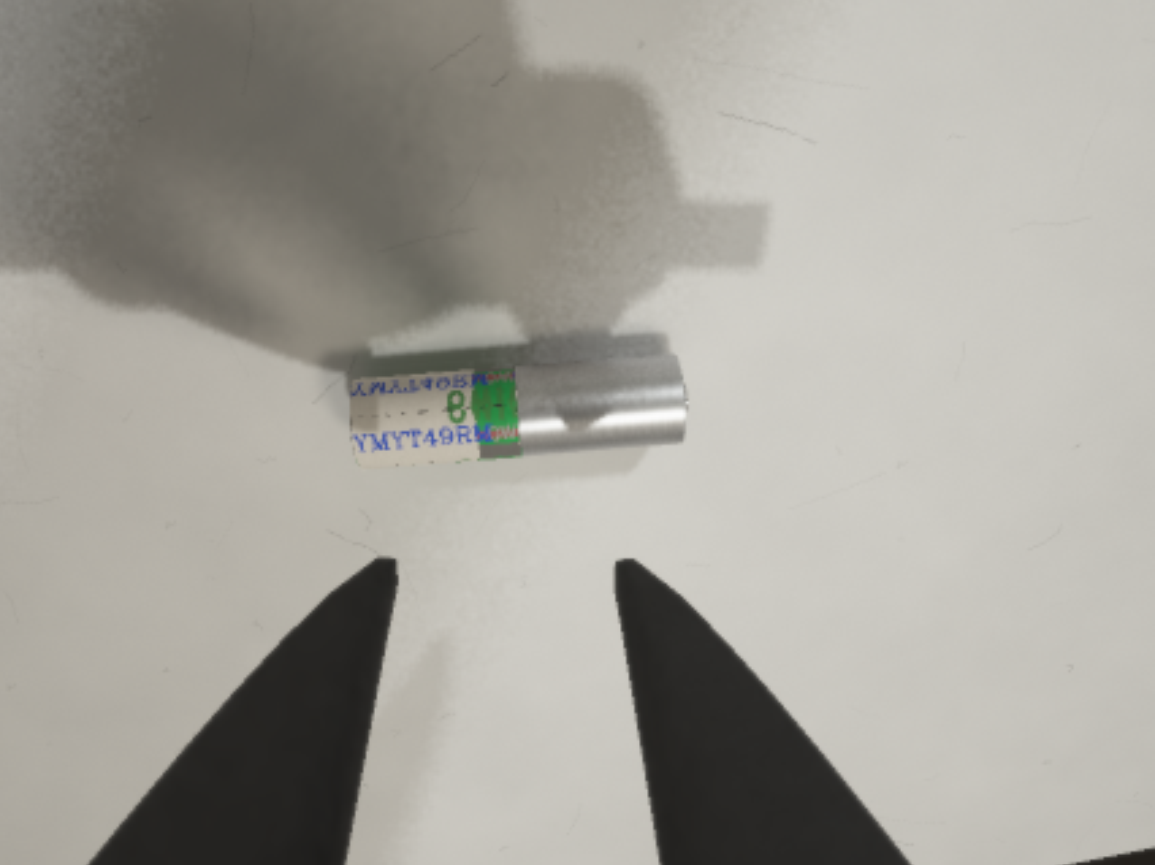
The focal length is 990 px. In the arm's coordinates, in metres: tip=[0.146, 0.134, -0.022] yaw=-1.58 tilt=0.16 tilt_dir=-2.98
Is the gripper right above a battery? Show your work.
Battery: at (519, 410)
Spot straight below the gripper: (501, 439)
Gap right in the image: about 0.003 m
Gap up in the image: about 0.006 m
Image right, in the arm's axes = (cos(yaw), sin(yaw)) = (cos(-1.58), sin(-1.58)) = (-0.009, -1.000)
Image up, in the arm's axes = (-sin(yaw), cos(yaw)) = (1.000, -0.009)
Move = gap right * image right + gap up * image up = 0.003 * (-0.009, -1.000) + 0.006 * (1.000, -0.009) = (0.006, -0.003) m
Target = tip + move = (0.146, 0.134) + (0.006, -0.003) = (0.152, 0.131) m
Distance to move = sqrt(0.006^2 + (-0.003)^2) = 0.007 m
Lined up (within 0.02 m)? 0.007 < 0.02, so yes
